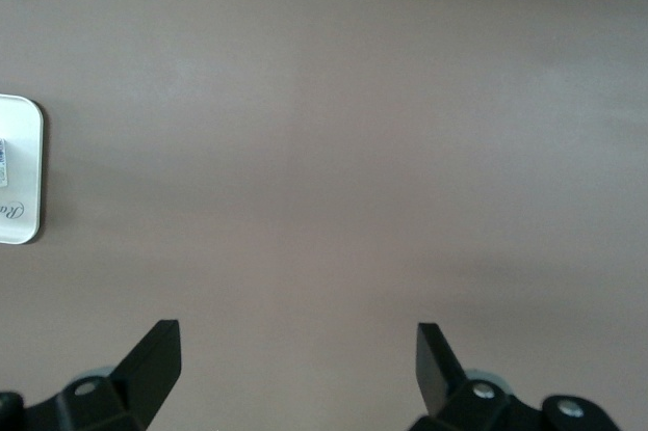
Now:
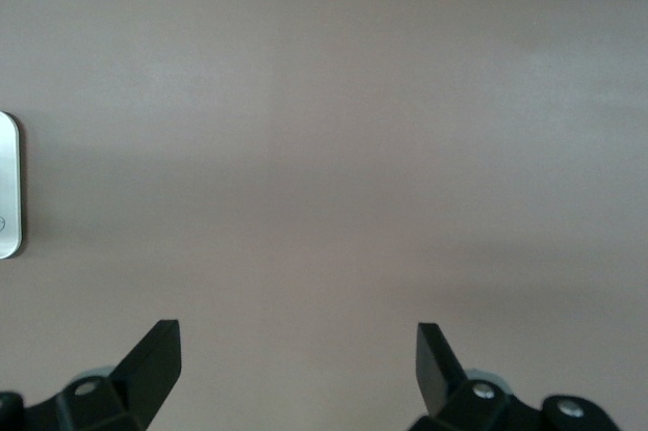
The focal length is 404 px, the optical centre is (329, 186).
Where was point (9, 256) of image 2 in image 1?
[26, 242]
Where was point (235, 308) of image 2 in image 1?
[247, 304]
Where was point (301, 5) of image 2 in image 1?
[327, 9]
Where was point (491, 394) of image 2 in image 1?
on the gripper
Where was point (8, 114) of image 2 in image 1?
[34, 102]
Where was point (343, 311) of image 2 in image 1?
[354, 311]
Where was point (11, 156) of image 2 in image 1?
[35, 143]
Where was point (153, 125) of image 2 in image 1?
[176, 119]
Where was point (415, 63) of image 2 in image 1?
[436, 71]
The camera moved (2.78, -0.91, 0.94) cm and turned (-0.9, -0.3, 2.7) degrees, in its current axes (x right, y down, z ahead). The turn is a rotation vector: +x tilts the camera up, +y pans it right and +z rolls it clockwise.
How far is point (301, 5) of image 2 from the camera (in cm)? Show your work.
In image 1: (327, 9)
Lens distortion: small
Without the rotation = (327, 9) rotated by (0.9, 0.3, -2.7) degrees = (321, 2)
Parallax in x = 321 - 301 = 20 px
Pixels from centre = 321 - 329 = -8 px
Depth = (focal length * move right - pixels from centre * move ahead) / parallax = (404 * 2.78 - (-8) * 0.94) / 20 = (1123.12 - (-7.52)) / 20 = 1130.64 / 20 = 56.5 cm
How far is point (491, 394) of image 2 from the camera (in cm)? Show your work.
In image 1: it moves with the camera, so can't triangulate
Depth by eye: about 10.2 cm
